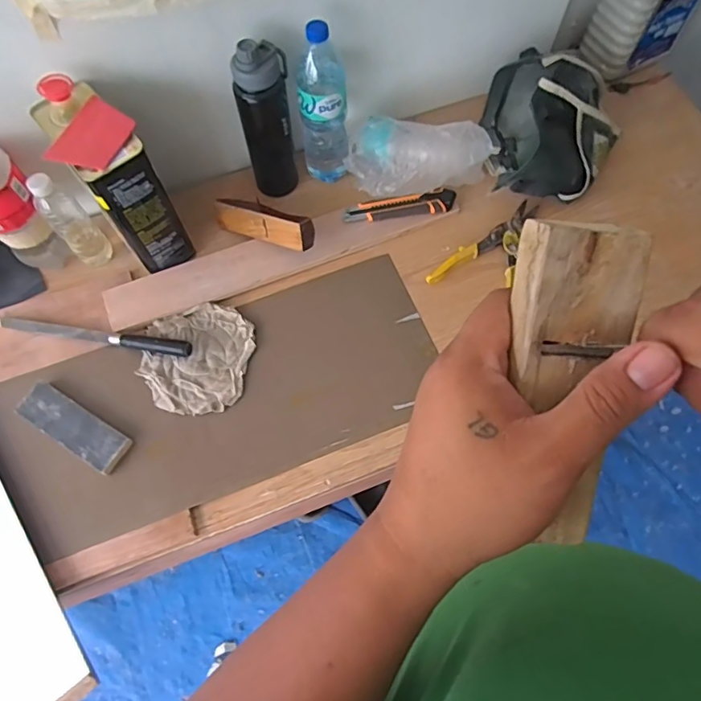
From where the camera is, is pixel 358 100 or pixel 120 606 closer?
pixel 358 100

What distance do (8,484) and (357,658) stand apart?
0.717 m

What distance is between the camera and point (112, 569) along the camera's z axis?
702 mm

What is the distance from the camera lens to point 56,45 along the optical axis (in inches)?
27.30

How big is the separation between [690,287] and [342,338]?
1.926 feet

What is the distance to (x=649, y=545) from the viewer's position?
130.6 cm

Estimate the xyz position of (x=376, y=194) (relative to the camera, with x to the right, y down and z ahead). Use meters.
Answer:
(0.044, -0.263, 0.867)

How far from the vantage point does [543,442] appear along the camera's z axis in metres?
0.197

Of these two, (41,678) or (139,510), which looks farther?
(41,678)

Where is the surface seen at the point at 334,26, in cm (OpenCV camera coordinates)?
(-2.5, -49.4, 78.7)

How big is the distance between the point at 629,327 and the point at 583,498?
8.2cm

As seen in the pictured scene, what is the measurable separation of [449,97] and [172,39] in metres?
0.527

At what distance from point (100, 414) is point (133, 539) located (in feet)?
0.628

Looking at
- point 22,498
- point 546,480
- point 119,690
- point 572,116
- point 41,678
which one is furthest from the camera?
point 119,690

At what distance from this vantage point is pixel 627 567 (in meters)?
0.312

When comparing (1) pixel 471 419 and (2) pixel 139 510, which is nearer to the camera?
(1) pixel 471 419

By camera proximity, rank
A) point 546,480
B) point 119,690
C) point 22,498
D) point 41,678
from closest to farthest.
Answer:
point 546,480 → point 22,498 → point 41,678 → point 119,690

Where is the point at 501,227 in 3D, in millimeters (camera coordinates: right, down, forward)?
(260, -213, 889)

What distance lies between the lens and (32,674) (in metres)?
1.088

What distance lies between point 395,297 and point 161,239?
386 millimetres

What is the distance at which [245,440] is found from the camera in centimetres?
76.9

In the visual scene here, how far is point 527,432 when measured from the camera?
20.1 centimetres

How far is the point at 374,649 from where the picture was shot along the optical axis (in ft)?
0.700
